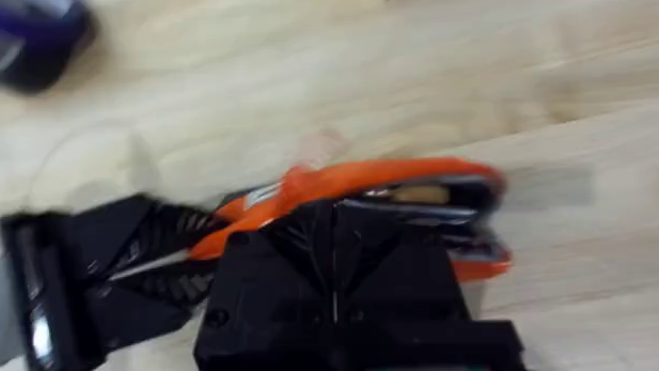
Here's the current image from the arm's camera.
Which sits further from the lens, the spot at pixel (303, 37) or the spot at pixel (513, 187)? Answer in a sentence. -> It's the spot at pixel (303, 37).
From the camera, how far is the spot at pixel (613, 203)? Answer in a sentence. -> It's about 0.297 m away.
Is it the case that the spot at pixel (33, 236) lies farther from the camera than the spot at pixel (563, 292)? -> no
How far is the spot at pixel (517, 289) from me, looking through this camera? Tell me briefly. -> Roughly 0.303 m.
What's the distance to the spot at pixel (52, 53) from the camera position? Tell me briefly. -> 0.386 m.
